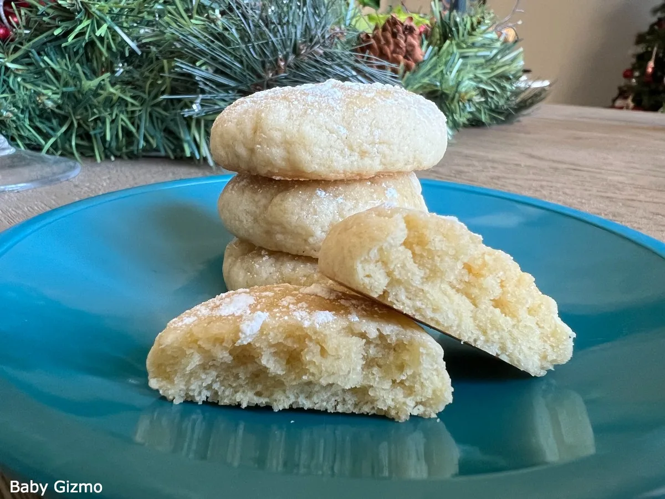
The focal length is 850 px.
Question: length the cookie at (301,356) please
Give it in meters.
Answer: 0.070 metres.

